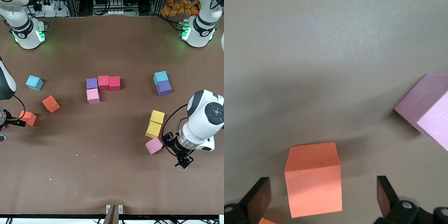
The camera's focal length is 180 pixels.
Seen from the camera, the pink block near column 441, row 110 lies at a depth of 0.18 m.
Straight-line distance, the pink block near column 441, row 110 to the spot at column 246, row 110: 0.22 m.
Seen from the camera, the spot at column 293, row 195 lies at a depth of 0.20 m.
